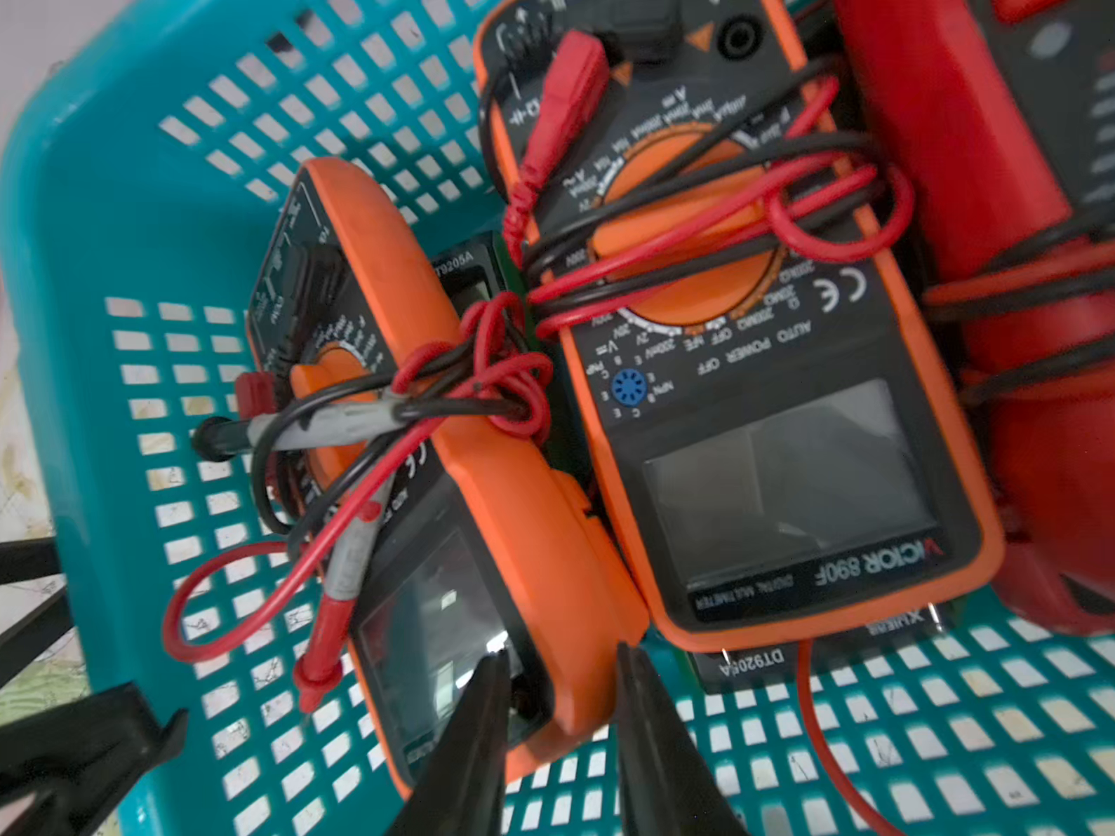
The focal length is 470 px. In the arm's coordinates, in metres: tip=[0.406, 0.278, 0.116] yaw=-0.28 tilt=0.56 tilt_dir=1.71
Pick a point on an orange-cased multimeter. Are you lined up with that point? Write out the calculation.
Orange-cased multimeter: pixel (794, 483)
Where the gripper would land: (561, 675)
Gap right in the picture ≈ 0.050 m
Gap up in the picture ≈ 0.037 m
Picture right, in the arm's axes = (cos(yaw), sin(yaw)) = (cos(-0.28), sin(-0.28)) = (0.961, -0.276)
Picture up, in the arm's axes = (-sin(yaw), cos(yaw)) = (0.276, 0.961)
Move = gap right × picture right + gap up × picture up = 0.050 × (0.961, -0.276) + 0.037 × (0.276, 0.961) = (0.058, 0.022) m
Target = tip + move = (0.406, 0.278) + (0.058, 0.022) = (0.464, 0.300) m
Length of the move = √(0.058² + 0.022²) = 0.062 m
Lined up (within 0.02 m)? 0.062 ≥ 0.02, so no
